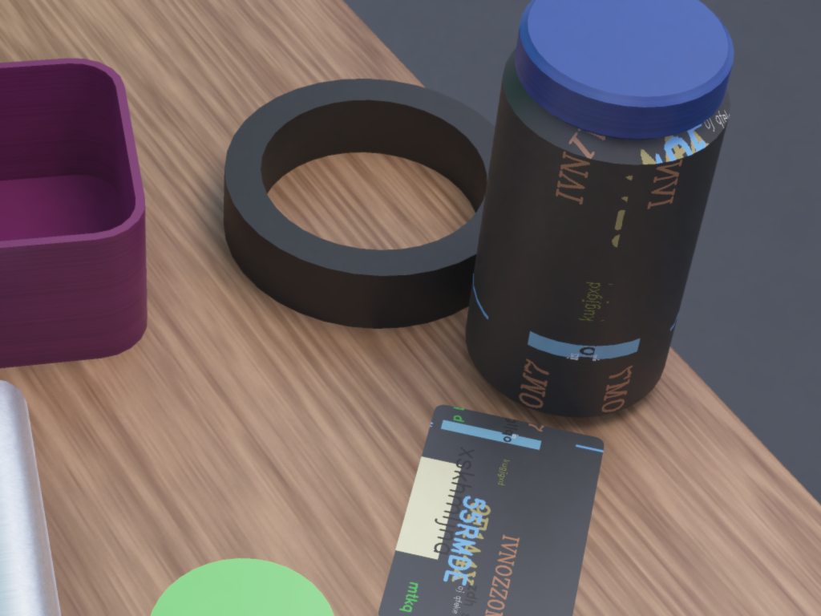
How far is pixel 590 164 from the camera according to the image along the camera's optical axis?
52.7 centimetres

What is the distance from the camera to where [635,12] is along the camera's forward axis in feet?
1.77

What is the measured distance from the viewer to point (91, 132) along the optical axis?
0.65 meters

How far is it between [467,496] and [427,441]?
2.4cm

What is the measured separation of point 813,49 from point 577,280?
1349mm

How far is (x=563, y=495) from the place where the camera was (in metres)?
0.58

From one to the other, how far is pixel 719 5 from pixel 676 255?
53.80 inches

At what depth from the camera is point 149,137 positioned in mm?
684

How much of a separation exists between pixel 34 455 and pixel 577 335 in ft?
0.53

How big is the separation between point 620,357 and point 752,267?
3.475ft

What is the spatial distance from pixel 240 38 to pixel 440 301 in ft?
0.53

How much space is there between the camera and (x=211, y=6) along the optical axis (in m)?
0.74

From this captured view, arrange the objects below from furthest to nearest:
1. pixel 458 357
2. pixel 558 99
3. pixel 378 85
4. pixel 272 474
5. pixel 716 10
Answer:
1. pixel 716 10
2. pixel 378 85
3. pixel 458 357
4. pixel 272 474
5. pixel 558 99

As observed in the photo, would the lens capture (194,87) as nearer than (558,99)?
No

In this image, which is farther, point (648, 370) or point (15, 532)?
point (648, 370)

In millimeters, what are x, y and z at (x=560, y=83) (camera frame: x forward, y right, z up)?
(518, 40, 60)

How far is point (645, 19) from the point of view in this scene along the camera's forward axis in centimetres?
53.9

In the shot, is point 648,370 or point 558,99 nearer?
point 558,99

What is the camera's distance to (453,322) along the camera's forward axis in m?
0.63

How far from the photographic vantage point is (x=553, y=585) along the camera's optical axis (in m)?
0.56

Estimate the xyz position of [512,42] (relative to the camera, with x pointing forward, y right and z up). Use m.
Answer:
(1.810, 0.096, 0.250)

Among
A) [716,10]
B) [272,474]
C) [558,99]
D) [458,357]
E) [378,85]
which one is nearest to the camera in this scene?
[558,99]

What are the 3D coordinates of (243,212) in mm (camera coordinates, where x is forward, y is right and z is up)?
(625, -54, 31)
